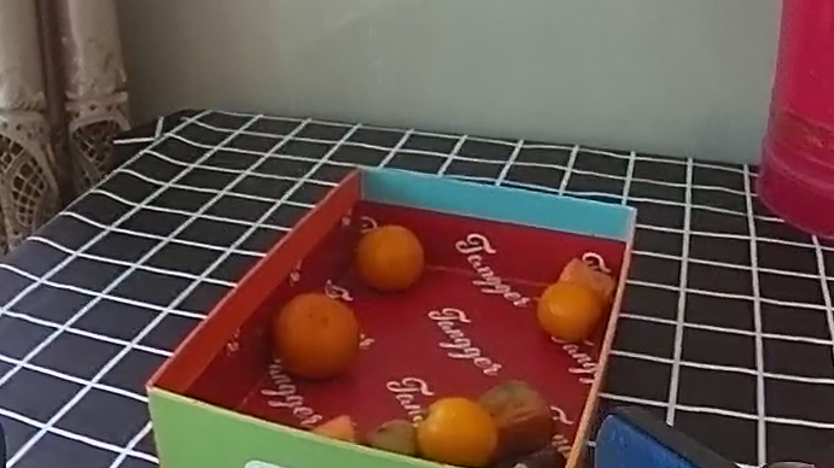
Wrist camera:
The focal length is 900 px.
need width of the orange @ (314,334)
about 0.042 m
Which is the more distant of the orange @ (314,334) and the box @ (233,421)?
the orange
